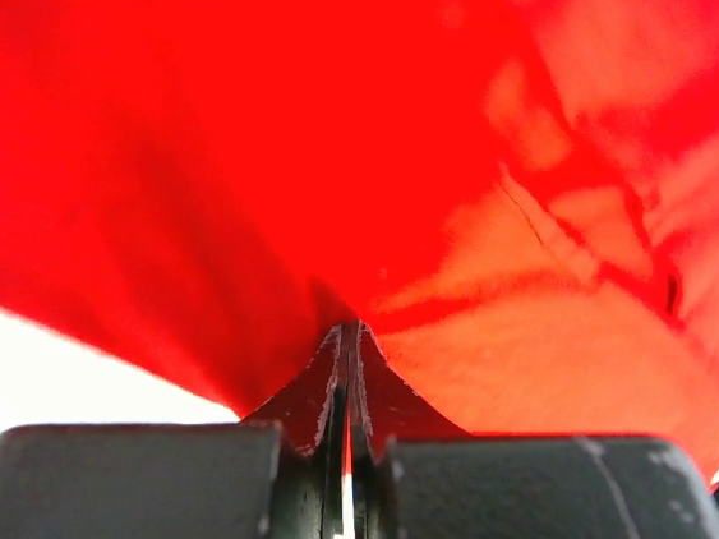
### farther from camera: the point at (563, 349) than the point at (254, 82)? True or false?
true

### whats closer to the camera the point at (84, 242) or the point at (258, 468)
the point at (258, 468)

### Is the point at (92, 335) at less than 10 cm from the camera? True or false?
false

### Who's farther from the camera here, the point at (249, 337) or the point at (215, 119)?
the point at (249, 337)

